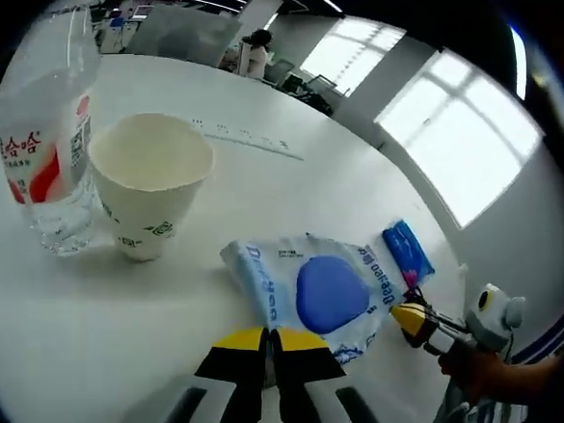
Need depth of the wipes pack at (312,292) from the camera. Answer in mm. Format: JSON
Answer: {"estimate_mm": 150}
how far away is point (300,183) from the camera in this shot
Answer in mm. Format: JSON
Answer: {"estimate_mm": 284}
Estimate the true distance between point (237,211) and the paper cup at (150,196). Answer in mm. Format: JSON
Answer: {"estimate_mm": 119}
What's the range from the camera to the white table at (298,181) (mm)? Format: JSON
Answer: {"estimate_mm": 285}
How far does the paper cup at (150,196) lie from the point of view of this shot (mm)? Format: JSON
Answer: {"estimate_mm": 80}
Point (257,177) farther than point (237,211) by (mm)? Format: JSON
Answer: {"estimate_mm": 48}
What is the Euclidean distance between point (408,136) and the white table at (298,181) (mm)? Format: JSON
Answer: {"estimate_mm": 2386}
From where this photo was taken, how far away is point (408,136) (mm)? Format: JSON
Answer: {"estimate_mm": 1957}
